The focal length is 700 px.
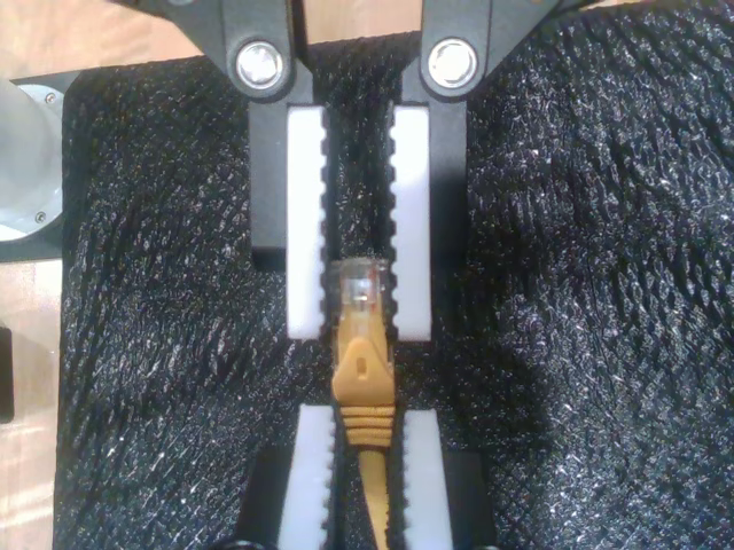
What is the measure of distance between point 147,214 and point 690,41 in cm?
31.9

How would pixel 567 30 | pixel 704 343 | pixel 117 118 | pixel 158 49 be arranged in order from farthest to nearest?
1. pixel 158 49
2. pixel 117 118
3. pixel 567 30
4. pixel 704 343

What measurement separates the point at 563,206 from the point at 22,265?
0.40 meters

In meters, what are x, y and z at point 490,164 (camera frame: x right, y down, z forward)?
(0.063, -0.059, 0.384)

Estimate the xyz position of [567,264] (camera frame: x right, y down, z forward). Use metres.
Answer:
(0.101, -0.005, 0.370)

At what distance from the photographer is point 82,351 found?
1.356ft

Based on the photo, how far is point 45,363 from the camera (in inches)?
19.99

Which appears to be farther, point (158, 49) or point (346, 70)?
point (158, 49)

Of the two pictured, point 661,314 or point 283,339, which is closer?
point 661,314

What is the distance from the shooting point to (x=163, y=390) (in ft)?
1.31

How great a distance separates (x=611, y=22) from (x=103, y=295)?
32.9cm

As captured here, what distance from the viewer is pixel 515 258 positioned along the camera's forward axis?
1.229ft

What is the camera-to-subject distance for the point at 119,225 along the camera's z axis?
1.373 ft

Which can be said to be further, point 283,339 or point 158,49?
point 158,49

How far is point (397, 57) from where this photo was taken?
0.41 metres

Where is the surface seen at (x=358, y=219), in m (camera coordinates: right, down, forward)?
(-0.010, -0.030, 0.392)

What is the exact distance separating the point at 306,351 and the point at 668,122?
0.751 feet

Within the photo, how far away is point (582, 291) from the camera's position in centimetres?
36.6

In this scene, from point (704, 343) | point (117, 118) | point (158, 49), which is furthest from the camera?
point (158, 49)

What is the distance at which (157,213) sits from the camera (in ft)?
1.36

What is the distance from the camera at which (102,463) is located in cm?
40.1

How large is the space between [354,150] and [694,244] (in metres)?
0.19

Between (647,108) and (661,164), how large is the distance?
32 millimetres
